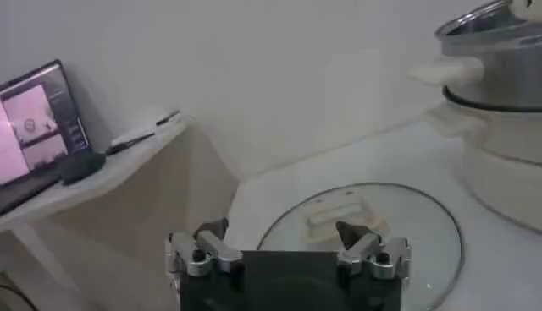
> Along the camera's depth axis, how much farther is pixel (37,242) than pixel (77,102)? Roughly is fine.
0.20 meters.
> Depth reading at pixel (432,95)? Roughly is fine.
0.63 meters.
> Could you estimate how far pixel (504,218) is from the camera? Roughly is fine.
0.33 meters.
